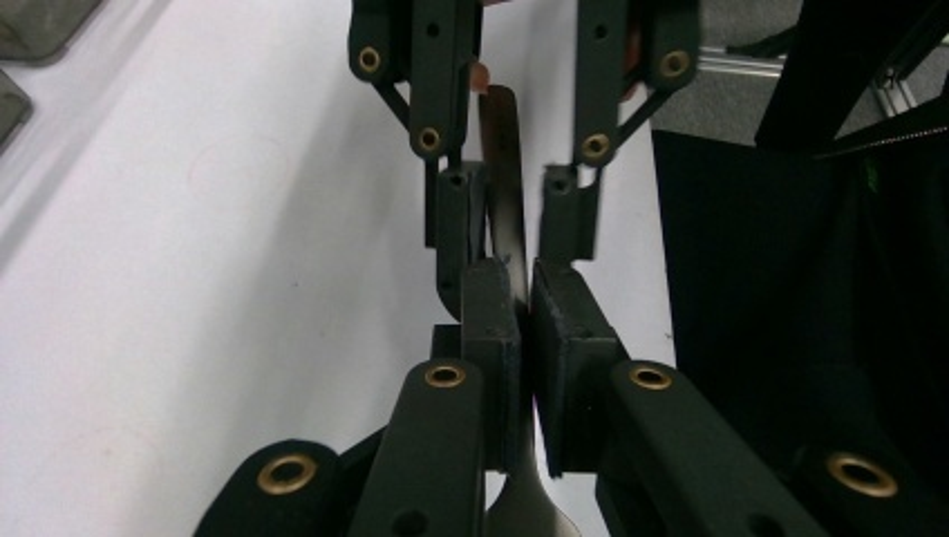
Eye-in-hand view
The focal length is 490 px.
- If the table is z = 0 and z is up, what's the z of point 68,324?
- approximately 0.0 cm
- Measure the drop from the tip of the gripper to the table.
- approximately 5.0 cm
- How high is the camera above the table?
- approximately 15.3 cm
